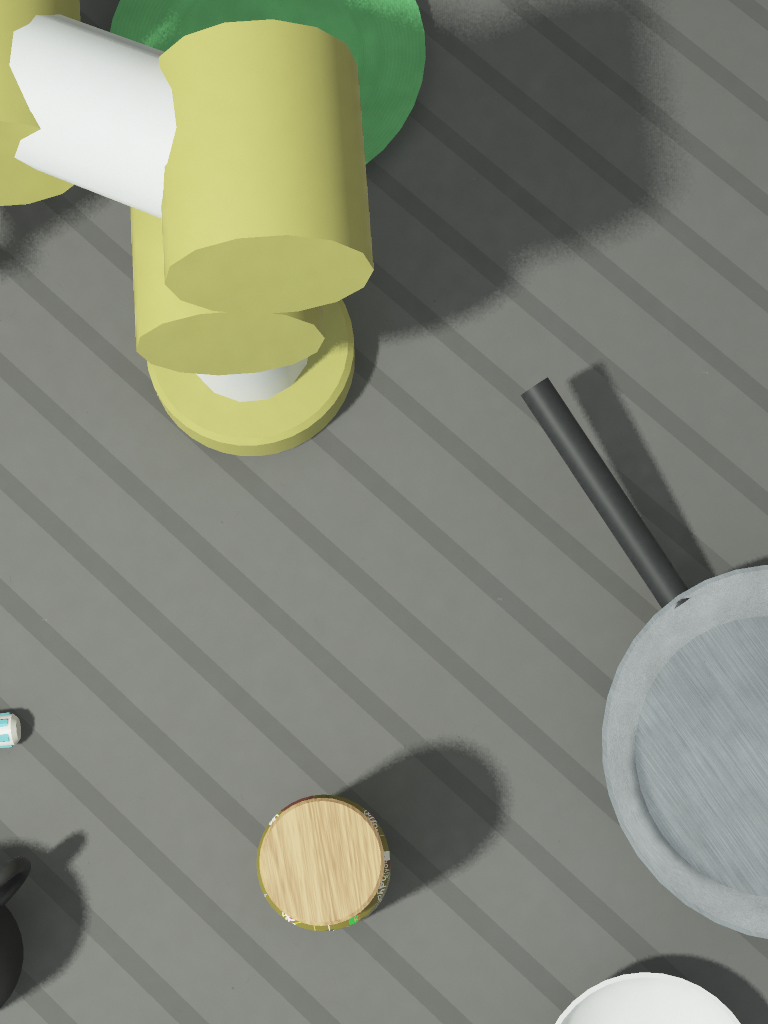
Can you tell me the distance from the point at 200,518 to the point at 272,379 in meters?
0.12

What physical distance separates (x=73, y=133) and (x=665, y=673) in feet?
1.72

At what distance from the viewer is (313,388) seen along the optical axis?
3.727 feet

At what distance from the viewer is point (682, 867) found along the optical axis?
107.9 centimetres

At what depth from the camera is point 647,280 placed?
3.903 ft

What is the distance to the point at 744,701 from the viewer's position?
1.11m

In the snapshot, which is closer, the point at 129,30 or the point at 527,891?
the point at 527,891

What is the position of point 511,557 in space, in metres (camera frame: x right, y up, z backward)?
(0.087, -0.031, -1.143)

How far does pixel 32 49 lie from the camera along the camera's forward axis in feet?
2.91

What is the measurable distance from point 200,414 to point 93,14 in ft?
1.10

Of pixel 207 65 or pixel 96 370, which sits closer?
pixel 207 65

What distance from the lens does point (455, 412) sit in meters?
1.17

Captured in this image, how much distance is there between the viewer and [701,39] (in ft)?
4.05

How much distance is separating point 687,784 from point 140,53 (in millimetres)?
578

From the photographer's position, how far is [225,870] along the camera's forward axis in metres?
1.09

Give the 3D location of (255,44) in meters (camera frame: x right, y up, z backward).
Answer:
(-0.065, 0.237, -0.846)

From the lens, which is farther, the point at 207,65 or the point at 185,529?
the point at 185,529
